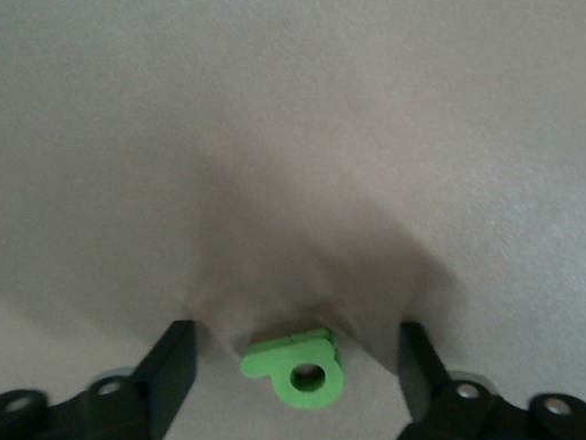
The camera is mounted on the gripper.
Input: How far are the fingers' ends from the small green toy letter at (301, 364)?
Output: I'd put it at 0.8 inches.
